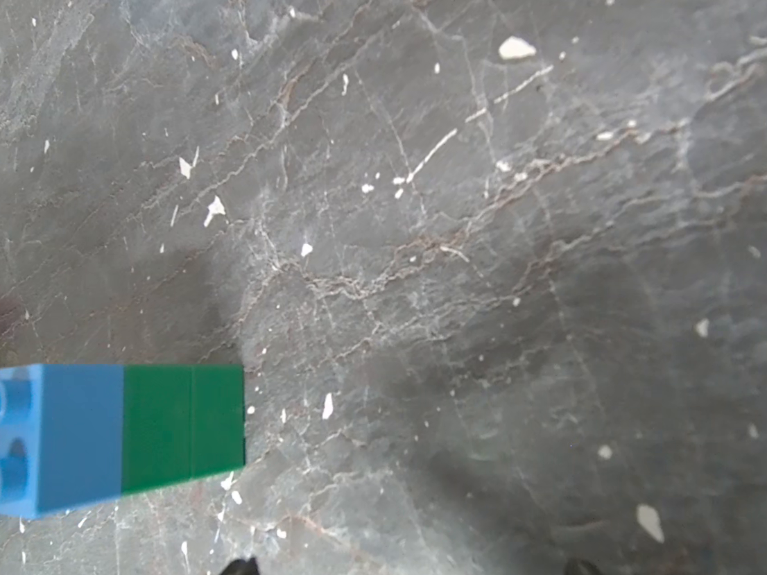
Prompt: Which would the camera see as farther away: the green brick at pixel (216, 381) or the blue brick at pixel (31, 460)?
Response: the green brick

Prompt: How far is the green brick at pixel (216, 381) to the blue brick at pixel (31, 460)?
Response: 2 in

